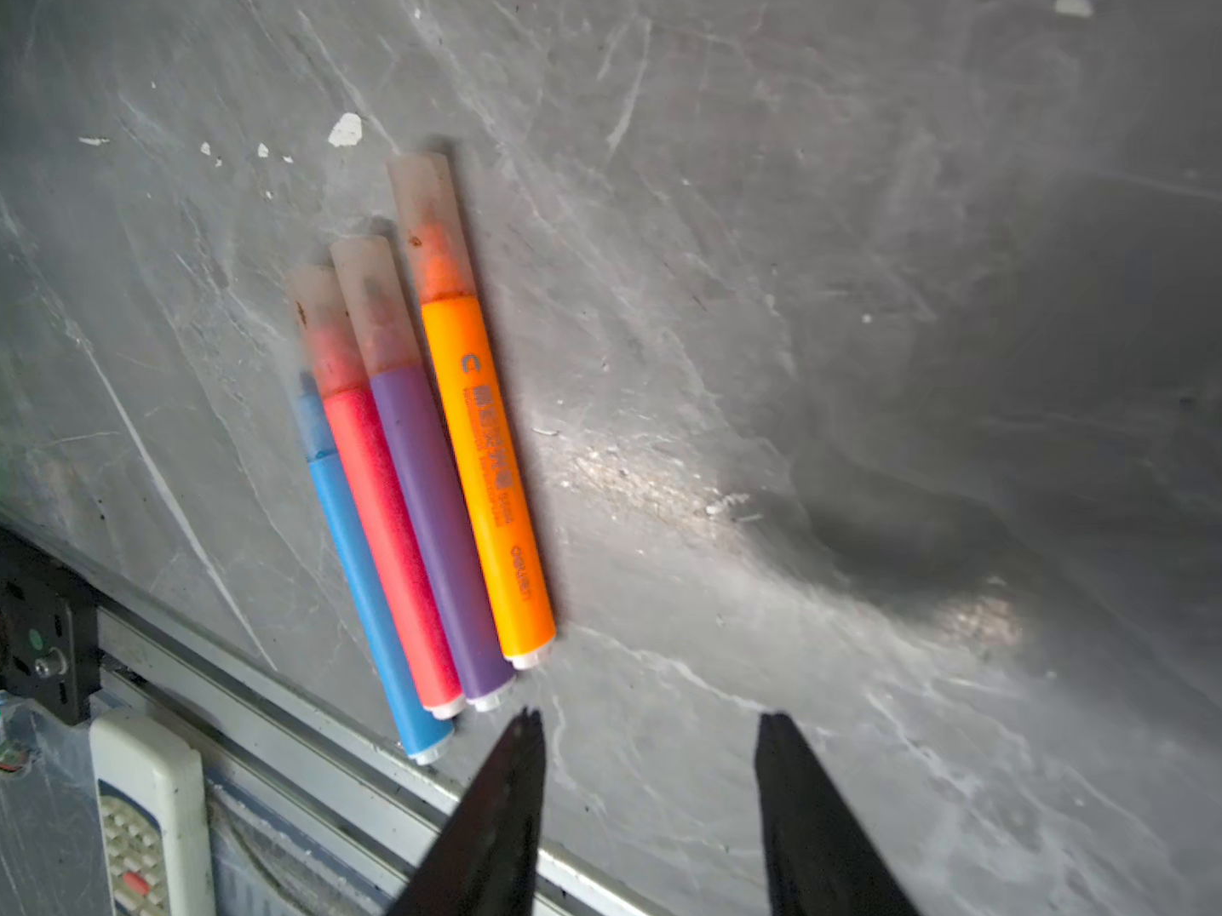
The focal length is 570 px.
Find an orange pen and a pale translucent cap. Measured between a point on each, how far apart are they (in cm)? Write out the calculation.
Orange pen: at (422, 186), depth ≈ 14.7 cm
Pale translucent cap: at (365, 265), depth ≈ 15.8 cm
Difference across the image ≈ 2.6 cm
Depth difference = 15.8 − 14.7 = 1.1 cm
Straight-line distance = √(difference across the image² + depth difference²) = √(2.6² + 1.1²) = 2.8 cm
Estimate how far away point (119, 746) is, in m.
0.23
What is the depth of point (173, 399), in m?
0.22
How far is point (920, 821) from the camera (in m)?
0.14
